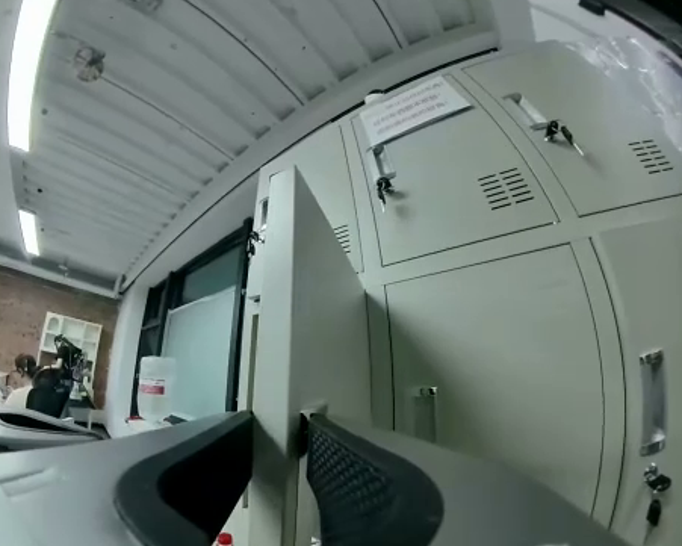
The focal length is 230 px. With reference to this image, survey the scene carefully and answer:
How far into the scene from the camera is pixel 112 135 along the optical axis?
3.750 feet

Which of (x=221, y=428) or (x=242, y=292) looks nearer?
(x=221, y=428)

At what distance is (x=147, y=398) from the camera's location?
38.96 inches

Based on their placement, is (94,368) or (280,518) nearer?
(280,518)

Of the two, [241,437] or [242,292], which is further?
[242,292]

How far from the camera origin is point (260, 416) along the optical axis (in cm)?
8.9

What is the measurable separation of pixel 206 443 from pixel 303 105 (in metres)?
1.860

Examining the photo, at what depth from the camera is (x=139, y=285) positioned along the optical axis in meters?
2.792

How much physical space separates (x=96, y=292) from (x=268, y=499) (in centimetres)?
508.6

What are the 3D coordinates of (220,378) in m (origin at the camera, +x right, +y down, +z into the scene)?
(-0.948, 0.840, 1.522)

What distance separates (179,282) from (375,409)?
10.506ft

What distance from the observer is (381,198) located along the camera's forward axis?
0.386 metres

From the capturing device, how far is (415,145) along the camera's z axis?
41.7 cm

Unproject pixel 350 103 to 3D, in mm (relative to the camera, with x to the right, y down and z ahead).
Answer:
(97, -1034, 1301)

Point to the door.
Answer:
(310, 307)

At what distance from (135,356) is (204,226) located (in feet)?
8.106

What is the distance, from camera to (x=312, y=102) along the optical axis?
1.413m

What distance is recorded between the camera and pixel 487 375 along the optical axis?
0.789ft
